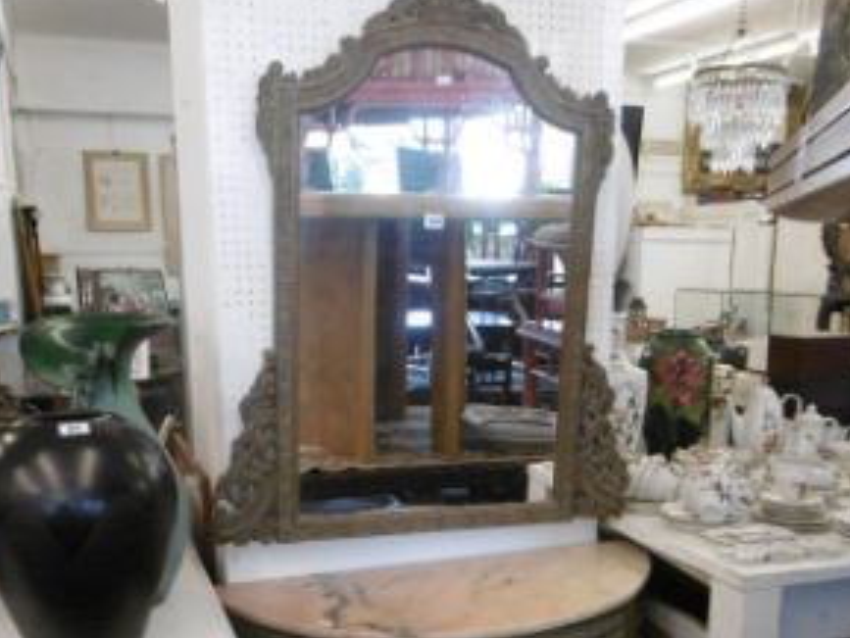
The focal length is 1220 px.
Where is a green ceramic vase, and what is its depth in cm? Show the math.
Location: (677, 389)
Edges: (669, 454), (680, 330)
Size in the image = √((680 − 669)² + (454 − 330)²) = 124 px
Physical size ≈ 25.2 cm
Distance = focal length × physical size / size in the image = 1220 × 25.2 / 124 = 247.9 cm
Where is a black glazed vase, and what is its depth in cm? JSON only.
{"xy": [75, 536], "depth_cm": 145.6}
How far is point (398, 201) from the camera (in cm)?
197.7
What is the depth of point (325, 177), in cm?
190.4
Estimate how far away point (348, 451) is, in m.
2.027
